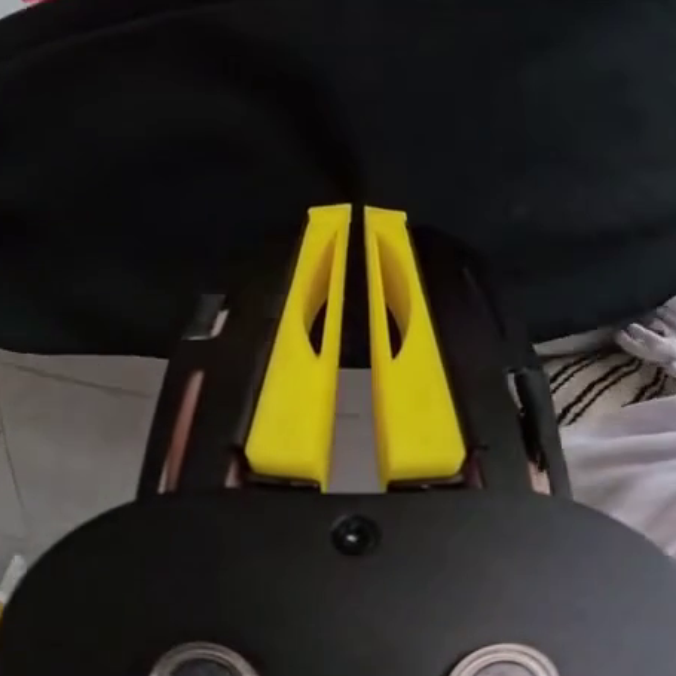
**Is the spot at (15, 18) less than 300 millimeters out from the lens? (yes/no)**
Yes.

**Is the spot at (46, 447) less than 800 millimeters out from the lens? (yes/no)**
No.

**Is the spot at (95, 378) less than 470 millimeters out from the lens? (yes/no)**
No.

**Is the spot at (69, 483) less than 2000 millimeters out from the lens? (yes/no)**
Yes.

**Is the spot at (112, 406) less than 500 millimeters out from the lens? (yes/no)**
No.

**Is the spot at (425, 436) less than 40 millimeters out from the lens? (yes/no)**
No.

